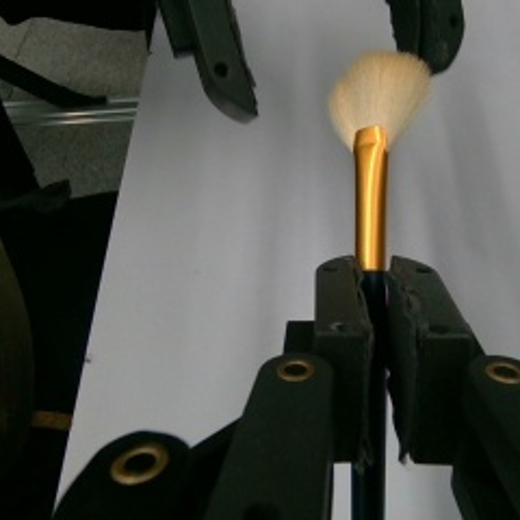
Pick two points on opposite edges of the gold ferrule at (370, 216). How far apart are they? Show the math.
Physical span ≈ 2.8 cm
Endpoints: (370, 126), (370, 269)
Apparent span = 269 - 126 = 143 px
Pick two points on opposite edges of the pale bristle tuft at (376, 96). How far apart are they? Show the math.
Physical span ≈ 1.5 cm
Endpoints: (348, 72), (406, 122)
Apparent span = sqrt((406 - 348)^2 + (122 - 72)^2) = 77 px
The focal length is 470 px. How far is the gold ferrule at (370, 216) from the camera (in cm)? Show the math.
Distance from the camera = focal length * physical span / apparent span = 470 * 2.8 / 143 = 9.2 cm
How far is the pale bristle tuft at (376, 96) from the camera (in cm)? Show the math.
Distance from the camera = focal length * physical span / apparent span = 470 * 1.5 / 77 = 9.2 cm
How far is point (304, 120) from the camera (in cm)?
26.2
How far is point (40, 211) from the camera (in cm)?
38.4
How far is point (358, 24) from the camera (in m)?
0.304
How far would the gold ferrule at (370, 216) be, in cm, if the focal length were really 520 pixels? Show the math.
Distance from the camera = focal length * physical span / apparent span = 520 * 2.8 / 143 = 10.2 cm
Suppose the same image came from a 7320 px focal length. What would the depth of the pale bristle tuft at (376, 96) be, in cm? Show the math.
Distance from the camera = focal length * physical span / apparent span = 7320 * 1.5 / 77 = 142.6 cm
